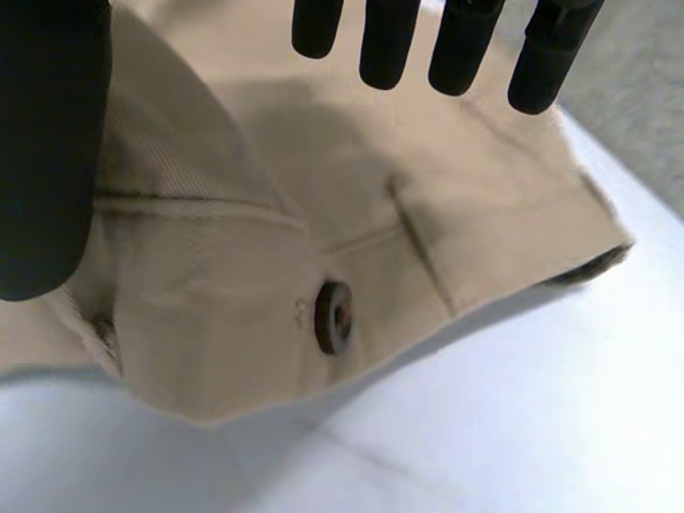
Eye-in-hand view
Operator: Along the viewing direction, how far away is pixel (481, 408)?
Robot: approx. 0.224 metres
Operator: Not the pixel distance, the real one: how far is pixel (512, 316) from pixel (266, 480)?
Robot: approx. 0.159 metres
Operator: please estimate depth for pixel (585, 109)
Robot: approx. 0.578 metres
Operator: which is nearer, pixel (539, 501) or pixel (512, 316)
Robot: pixel (539, 501)
Operator: How far is pixel (539, 501) located from pixel (481, 408)?
Robot: approx. 0.039 metres
Operator: Straight-line distance, pixel (547, 406) to pixel (432, 473)?
Robot: approx. 0.079 metres
Operator: Relative to pixel (266, 480), how far back does pixel (547, 406) sit?
Robot: approx. 0.085 metres
